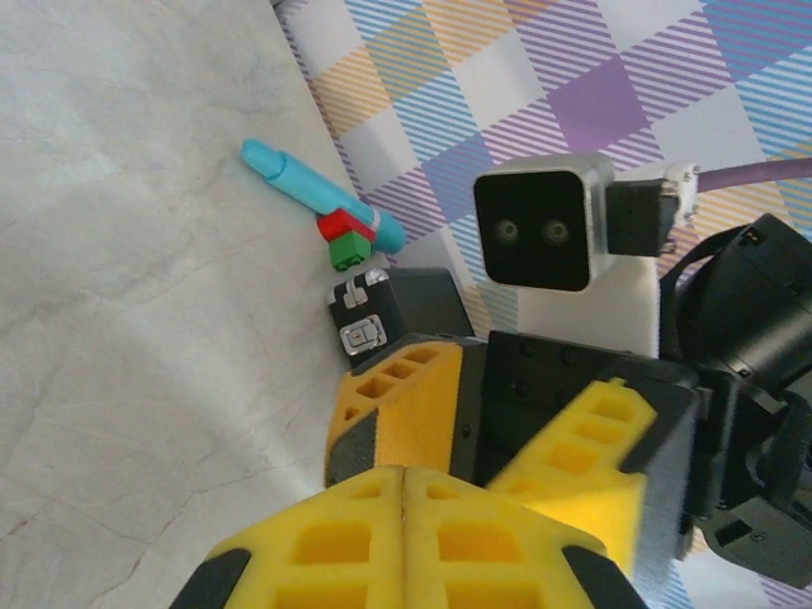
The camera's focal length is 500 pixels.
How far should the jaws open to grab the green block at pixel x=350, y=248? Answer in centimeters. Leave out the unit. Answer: 4.1
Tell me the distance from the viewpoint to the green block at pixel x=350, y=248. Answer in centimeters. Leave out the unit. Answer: 50.3
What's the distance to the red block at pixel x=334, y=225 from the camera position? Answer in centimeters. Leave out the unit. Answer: 50.9
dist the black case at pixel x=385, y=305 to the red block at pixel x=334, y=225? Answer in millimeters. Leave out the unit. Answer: 123
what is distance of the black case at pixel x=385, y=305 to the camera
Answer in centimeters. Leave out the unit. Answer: 43.5
